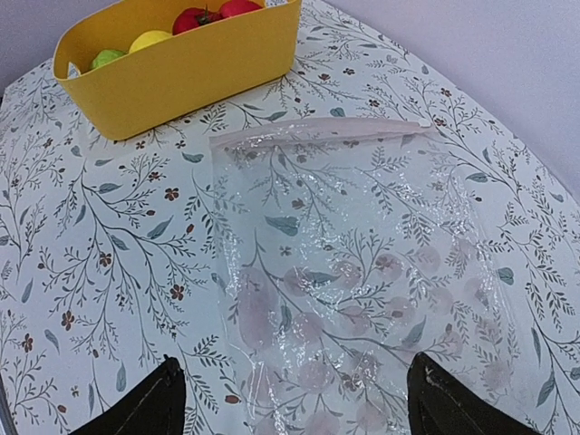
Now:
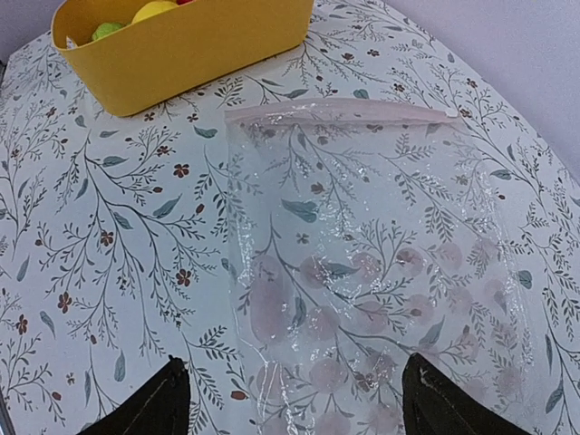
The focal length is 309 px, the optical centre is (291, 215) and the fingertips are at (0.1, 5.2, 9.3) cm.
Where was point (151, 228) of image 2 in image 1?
[146, 249]
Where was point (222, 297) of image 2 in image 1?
[213, 308]
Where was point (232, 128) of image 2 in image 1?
[216, 152]
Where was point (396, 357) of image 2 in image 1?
[380, 357]
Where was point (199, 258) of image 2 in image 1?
[191, 274]
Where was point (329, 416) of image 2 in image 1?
[319, 416]
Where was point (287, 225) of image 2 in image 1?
[271, 239]
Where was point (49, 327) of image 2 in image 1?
[53, 344]
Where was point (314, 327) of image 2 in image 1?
[299, 332]
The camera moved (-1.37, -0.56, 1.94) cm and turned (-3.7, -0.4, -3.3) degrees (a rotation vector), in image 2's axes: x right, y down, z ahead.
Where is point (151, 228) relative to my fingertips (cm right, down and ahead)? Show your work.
Same point in image 1: (146, 249)
Lens distortion: too large to triangulate
Depth by eye ≈ 25.4 cm
Right of the camera ≈ -12.3 cm
Down from the camera ≈ 1.2 cm
From the fingertips = (right, down, depth) - fingertips = (-12.3, 1.2, 25.4) - (0.1, 5.2, 9.3) = (-12.4, -4.0, 16.1) cm
Between the fingers? no
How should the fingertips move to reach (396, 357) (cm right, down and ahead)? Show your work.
Same point in image 1: (380, 357)
Lens distortion: too large to triangulate
Depth by eye ≈ 21.1 cm
Right of the camera ≈ 8.1 cm
Down from the camera ≈ 10.9 cm
From the fingertips = (right, down, depth) - fingertips = (8.1, 10.9, 21.1) - (0.1, 5.2, 9.3) = (8.0, 5.7, 11.8) cm
Between the fingers? no
